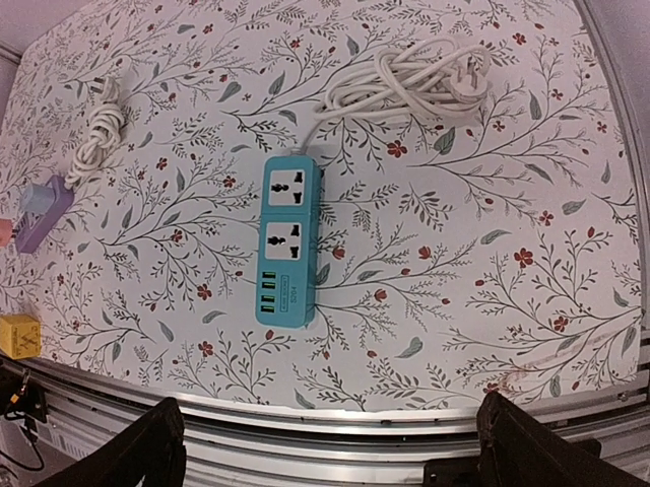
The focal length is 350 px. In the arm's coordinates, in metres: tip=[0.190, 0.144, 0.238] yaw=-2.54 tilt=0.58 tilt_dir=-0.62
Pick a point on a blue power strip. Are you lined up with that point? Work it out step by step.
Blue power strip: pixel (285, 298)
Spot straight below the gripper: (384, 323)
Error right in the picture ≈ -0.085 m
Error up in the picture ≈ 0.027 m
Picture right, in the arm's axes = (cos(yaw), sin(yaw)) = (cos(-2.54), sin(-2.54)) = (-0.824, -0.566)
Picture up, in the arm's axes = (-sin(yaw), cos(yaw)) = (0.566, -0.824)
Move = error right × picture right + error up × picture up = -0.085 × (-0.824, -0.566) + 0.027 × (0.566, -0.824) = (0.085, 0.026) m
Target = tip + move = (0.190, 0.144) + (0.085, 0.026) = (0.275, 0.170) m
Length of the move = √(0.085² + 0.026²) = 0.089 m
Lined up (within 0.02 m)? 0.089 ≥ 0.02, so no
